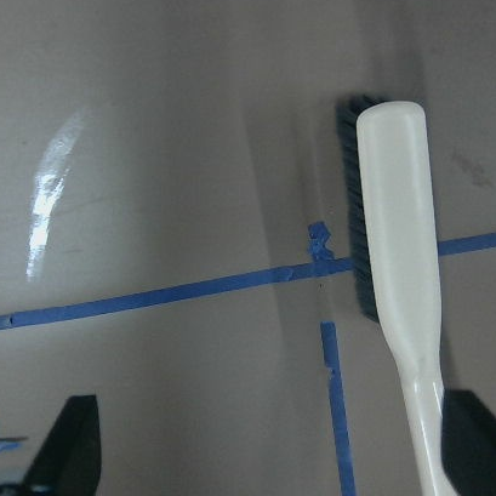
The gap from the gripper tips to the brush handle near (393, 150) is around 18.5 cm.
